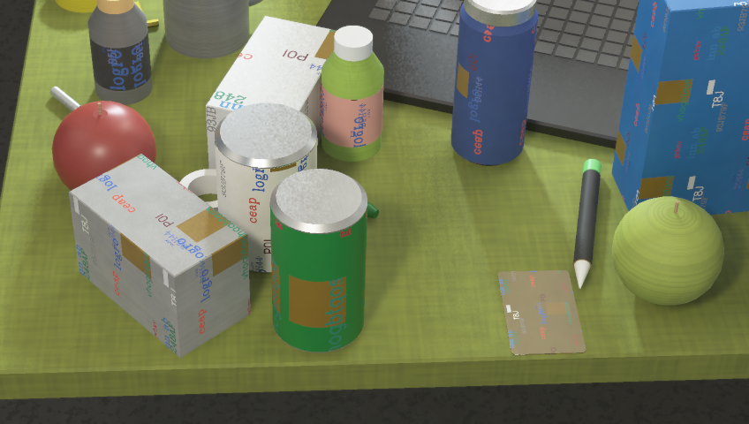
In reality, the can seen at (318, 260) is 6 cm wide.
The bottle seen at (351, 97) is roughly 5 cm across.
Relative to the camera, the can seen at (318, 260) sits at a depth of 107 cm.
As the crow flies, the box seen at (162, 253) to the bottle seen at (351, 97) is 24 cm.
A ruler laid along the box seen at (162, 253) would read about 15 cm.
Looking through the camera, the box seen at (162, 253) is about 109 cm away.
